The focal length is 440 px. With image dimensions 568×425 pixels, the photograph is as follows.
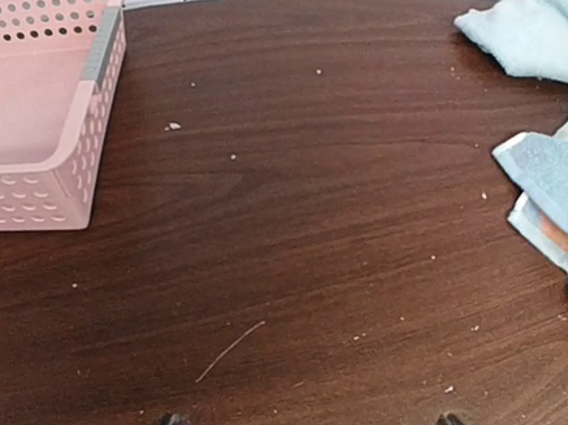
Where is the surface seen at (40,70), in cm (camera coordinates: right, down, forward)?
(-22.2, -12.8, 34.3)

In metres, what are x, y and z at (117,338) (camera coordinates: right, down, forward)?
(-0.101, 0.075, 0.244)

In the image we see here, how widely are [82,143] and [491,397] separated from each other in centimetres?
30.4

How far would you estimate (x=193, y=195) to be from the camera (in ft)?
0.98

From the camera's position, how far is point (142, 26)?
39.1cm

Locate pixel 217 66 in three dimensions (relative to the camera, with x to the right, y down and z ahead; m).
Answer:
(-0.059, -0.128, 0.368)

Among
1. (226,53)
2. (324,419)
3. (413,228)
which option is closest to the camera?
(324,419)

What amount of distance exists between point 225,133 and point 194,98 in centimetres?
4.7

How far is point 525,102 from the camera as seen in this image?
1.298 ft

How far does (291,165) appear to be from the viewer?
32.0cm

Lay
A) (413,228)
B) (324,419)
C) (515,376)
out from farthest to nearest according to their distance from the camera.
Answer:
1. (413,228)
2. (515,376)
3. (324,419)

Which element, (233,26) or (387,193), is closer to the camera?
(387,193)

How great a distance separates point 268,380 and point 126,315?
0.09m

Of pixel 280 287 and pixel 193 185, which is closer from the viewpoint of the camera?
pixel 280 287

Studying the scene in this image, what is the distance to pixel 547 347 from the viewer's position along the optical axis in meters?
0.26

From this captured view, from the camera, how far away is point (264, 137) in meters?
0.33

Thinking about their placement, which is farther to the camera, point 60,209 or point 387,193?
point 387,193

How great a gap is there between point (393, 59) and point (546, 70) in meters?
0.18

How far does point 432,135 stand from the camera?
35.3 cm

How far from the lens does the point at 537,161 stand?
332 mm

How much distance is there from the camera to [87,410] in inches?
8.65

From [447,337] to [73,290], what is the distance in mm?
243

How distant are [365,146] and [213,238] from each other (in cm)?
14.1
